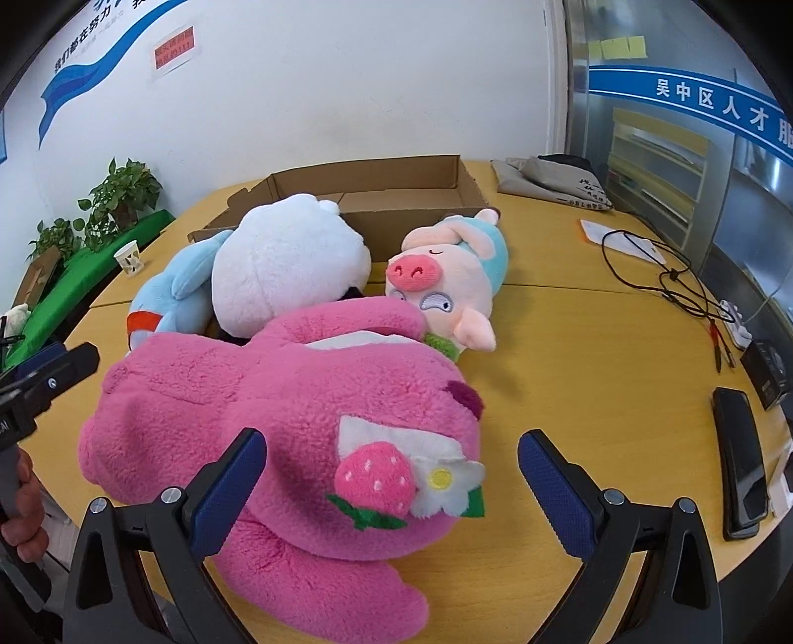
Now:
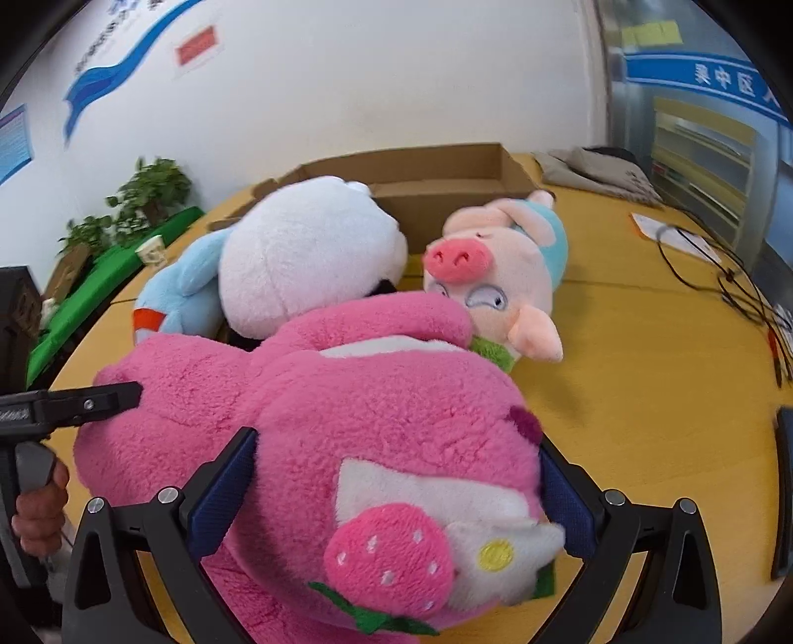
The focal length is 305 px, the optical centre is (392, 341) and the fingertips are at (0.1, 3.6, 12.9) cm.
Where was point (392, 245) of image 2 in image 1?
[359, 258]
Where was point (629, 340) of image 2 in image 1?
[565, 333]
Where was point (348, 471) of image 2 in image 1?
[345, 423]
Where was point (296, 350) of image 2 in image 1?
[286, 343]
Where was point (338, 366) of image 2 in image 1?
[324, 355]
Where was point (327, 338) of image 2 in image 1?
[310, 333]
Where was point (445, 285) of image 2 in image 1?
[403, 292]
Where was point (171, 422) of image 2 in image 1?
[186, 402]
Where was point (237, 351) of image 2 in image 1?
[232, 345]
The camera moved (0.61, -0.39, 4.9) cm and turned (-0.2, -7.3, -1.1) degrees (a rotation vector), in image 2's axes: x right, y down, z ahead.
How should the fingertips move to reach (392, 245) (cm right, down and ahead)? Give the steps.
Same point in image 1: (359, 258)
Lens distortion: too large to triangulate
Depth by eye ≈ 22.2 cm
Right of the camera ≈ 0.0 cm
Down from the camera ≈ -7.3 cm
Offset = (right, down, depth) - fingertips = (0.0, -7.3, 22.2) - (0.1, 3.6, 12.9) = (-0.1, -10.9, 9.3) cm
Between the fingers? no
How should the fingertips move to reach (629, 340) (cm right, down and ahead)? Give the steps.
Same point in image 1: (565, 333)
Lens distortion: too large to triangulate
Depth by eye ≈ 21.7 cm
Right of the camera ≈ 21.7 cm
Down from the camera ≈ -0.1 cm
Offset = (right, down, depth) - fingertips = (21.7, -0.1, 21.7) - (0.1, 3.6, 12.9) = (21.6, -3.7, 8.8) cm
Between the fingers? no
